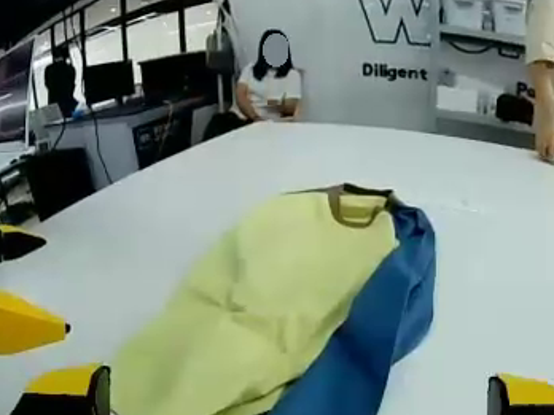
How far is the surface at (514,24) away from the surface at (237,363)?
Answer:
Looks like 224 cm.
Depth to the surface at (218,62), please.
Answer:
Looks like 252 cm.
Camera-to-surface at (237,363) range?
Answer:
It's about 23 cm away.
